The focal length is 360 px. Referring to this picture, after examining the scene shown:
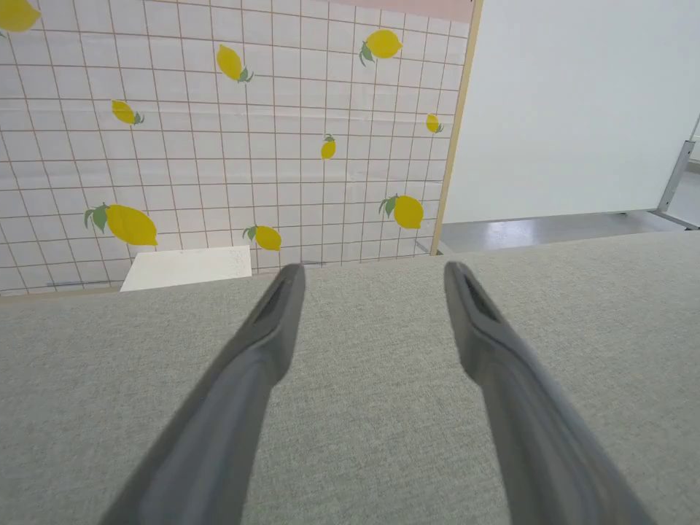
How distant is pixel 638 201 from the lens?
4.510 feet

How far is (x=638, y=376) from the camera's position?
0.658 ft

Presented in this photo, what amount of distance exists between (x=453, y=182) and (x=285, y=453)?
3.382 ft

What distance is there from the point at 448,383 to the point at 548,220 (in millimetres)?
1325

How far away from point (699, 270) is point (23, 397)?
1.794 ft

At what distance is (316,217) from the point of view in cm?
79.1

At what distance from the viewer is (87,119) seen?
58.2 centimetres

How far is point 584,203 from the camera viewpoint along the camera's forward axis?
4.222 feet

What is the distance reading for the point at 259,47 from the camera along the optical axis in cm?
60.1

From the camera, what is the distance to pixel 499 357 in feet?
0.237

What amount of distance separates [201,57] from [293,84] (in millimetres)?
158

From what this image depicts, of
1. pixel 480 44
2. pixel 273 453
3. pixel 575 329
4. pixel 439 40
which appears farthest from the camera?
pixel 480 44

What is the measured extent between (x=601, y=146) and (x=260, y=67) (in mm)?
1178

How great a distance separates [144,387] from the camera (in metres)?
0.184

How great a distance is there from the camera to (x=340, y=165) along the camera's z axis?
0.748 metres

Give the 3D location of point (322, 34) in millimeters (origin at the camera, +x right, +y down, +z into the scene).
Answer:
(-49, -409, 618)

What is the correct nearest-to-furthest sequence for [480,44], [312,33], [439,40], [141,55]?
[141,55] → [312,33] → [439,40] → [480,44]

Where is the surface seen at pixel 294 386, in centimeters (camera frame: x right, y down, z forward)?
(-2.9, 6.4, 18.6)

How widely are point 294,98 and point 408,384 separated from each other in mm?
615

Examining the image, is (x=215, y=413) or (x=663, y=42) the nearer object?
(x=215, y=413)

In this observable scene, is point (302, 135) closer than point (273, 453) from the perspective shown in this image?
No

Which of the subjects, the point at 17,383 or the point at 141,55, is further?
the point at 141,55

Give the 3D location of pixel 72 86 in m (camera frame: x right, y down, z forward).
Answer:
(-0.445, -0.282, 0.554)
